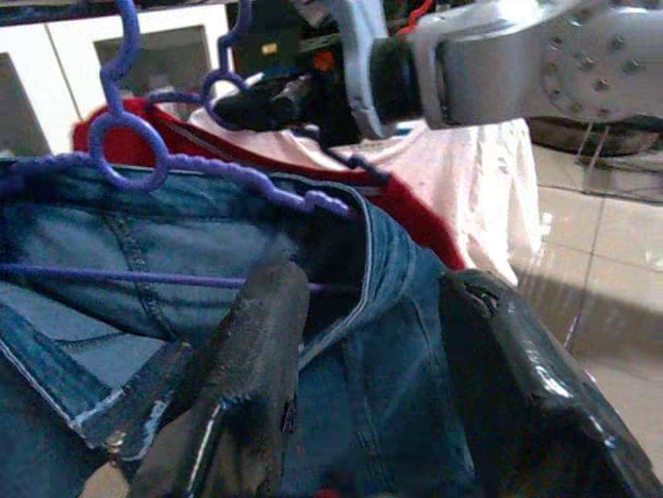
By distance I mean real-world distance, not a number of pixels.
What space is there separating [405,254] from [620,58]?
126 mm

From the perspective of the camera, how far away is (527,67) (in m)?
0.202

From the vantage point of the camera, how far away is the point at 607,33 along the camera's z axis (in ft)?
0.590

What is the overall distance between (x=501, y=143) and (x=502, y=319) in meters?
0.505

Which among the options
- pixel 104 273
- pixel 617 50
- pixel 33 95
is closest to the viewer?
pixel 617 50

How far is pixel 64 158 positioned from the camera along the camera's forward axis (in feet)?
0.714

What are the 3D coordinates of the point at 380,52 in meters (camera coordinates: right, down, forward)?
(0.024, -0.105, 0.227)

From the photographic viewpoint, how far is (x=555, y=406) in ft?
0.191

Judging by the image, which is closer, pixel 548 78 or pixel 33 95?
pixel 548 78

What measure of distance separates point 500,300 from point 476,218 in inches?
19.81

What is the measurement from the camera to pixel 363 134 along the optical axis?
25.6 centimetres

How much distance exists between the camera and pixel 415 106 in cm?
23.6

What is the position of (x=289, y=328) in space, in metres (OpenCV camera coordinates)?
(-0.009, 0.015, 0.079)

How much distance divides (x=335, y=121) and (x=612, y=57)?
142 mm

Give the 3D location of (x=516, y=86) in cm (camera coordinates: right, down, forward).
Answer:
(8.9, -8.0, 20.9)

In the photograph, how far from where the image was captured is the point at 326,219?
240 mm

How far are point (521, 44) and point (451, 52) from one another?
32mm

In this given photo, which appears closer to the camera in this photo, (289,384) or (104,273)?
(289,384)

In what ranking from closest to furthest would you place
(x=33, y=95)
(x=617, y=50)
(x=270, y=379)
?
(x=270, y=379)
(x=617, y=50)
(x=33, y=95)

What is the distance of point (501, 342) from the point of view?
0.068 meters

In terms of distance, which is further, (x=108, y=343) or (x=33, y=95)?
(x=33, y=95)

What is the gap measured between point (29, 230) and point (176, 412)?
8.58 inches

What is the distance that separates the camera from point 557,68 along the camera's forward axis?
19.8cm
